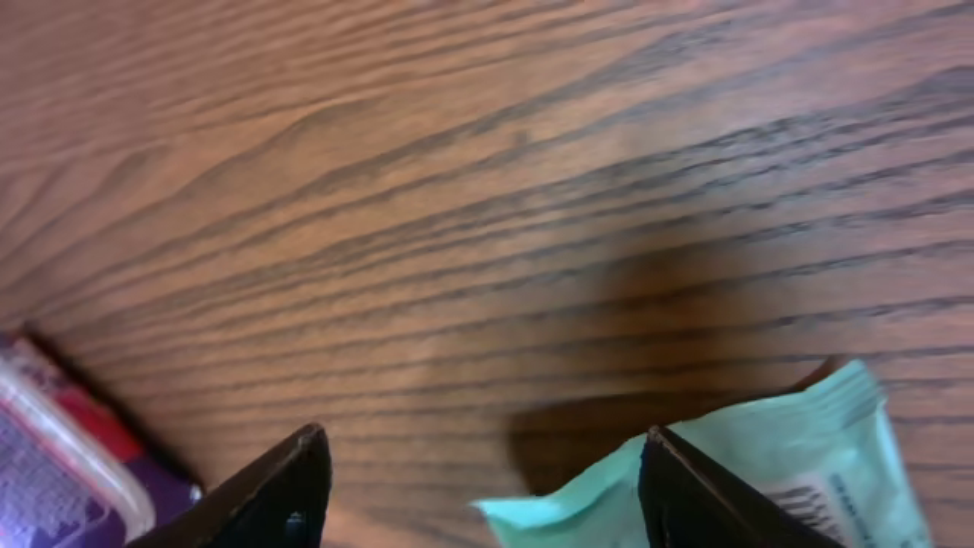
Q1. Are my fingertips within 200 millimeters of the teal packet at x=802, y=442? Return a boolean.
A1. true

